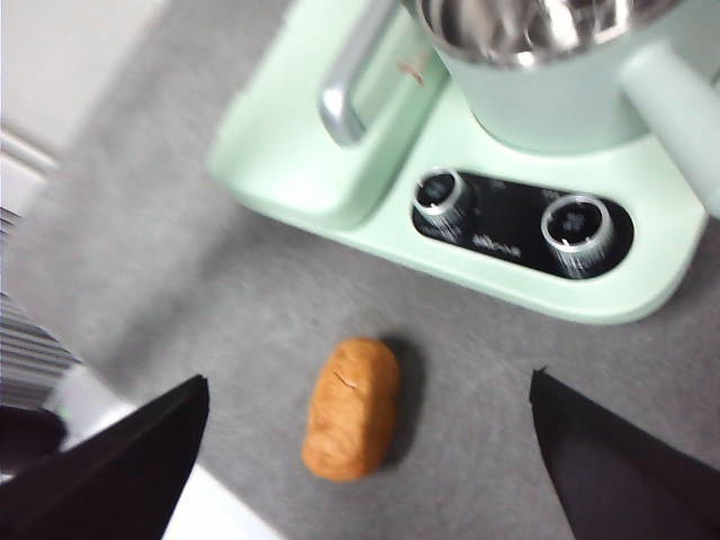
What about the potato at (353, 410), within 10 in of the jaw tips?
Yes
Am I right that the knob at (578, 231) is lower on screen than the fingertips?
No
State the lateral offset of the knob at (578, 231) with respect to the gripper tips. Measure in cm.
Right: 10.6 cm
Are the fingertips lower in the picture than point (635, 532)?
No
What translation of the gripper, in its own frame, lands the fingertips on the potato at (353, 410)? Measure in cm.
Left: 1.0 cm, down: 12.1 cm, forward: 15.3 cm
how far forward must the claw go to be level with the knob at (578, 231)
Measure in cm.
14.5 cm
